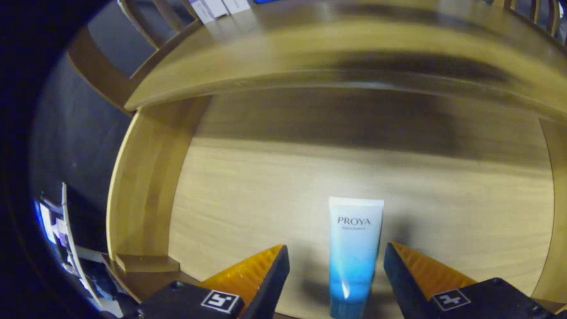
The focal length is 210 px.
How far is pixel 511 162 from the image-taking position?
0.110 m

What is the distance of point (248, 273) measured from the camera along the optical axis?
0.101 metres

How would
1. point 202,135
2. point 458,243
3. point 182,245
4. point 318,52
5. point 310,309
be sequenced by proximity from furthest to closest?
1. point 202,135
2. point 182,245
3. point 310,309
4. point 458,243
5. point 318,52

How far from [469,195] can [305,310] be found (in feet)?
0.652

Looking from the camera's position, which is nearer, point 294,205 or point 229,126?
point 294,205

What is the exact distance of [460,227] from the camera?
4.62 inches

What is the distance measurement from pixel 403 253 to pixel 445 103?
0.187 metres

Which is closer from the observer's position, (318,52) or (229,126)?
(318,52)

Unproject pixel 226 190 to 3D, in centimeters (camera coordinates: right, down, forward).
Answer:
(-6.6, 3.9, 22.6)

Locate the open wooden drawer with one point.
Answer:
(141,190)

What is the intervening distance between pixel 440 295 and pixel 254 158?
215 millimetres

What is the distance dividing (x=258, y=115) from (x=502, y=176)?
29.0 centimetres

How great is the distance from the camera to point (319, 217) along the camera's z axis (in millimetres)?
175

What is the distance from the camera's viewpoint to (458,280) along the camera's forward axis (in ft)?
0.182

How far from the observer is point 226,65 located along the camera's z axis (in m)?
0.117

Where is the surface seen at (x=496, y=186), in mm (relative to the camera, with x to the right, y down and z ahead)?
(196, 28, 112)

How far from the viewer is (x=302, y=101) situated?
0.236 m

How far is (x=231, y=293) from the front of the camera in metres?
0.078
